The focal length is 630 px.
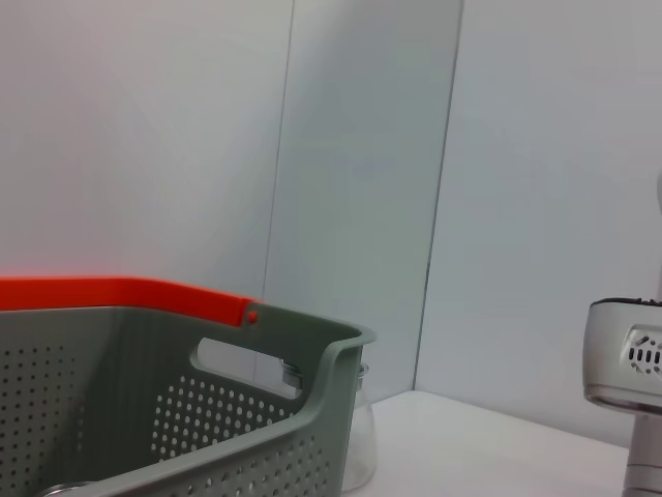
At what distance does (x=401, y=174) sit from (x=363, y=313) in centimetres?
20.1

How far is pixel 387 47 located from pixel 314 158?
19.9cm

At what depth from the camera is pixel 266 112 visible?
639 millimetres

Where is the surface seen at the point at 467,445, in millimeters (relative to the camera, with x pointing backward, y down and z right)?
(-772, 235, 174)

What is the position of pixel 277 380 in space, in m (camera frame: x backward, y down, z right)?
(-0.714, 0.145, -0.052)

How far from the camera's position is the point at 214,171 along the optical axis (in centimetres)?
59.4

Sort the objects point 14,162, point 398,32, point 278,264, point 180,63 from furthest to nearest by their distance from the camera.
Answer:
point 398,32 > point 278,264 > point 180,63 > point 14,162

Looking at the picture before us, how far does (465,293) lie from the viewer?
0.956 m

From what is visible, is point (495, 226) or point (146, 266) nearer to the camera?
point (146, 266)

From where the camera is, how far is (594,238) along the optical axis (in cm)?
86.2

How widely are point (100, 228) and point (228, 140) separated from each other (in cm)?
15.6

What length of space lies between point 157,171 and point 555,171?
1.906 ft

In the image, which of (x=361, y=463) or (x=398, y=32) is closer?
(x=361, y=463)

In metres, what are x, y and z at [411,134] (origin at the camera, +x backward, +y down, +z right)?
(-0.884, -0.167, 0.122)

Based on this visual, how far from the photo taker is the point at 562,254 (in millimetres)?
884

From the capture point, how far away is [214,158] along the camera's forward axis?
59.2cm

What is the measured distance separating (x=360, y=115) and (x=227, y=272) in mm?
279

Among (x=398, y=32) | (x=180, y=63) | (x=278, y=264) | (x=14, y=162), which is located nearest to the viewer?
(x=14, y=162)

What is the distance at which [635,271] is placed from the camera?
2.745ft

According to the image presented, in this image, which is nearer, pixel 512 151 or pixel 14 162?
pixel 14 162

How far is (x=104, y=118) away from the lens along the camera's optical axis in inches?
19.49

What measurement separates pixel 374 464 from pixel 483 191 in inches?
18.35

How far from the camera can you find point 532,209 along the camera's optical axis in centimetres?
90.4
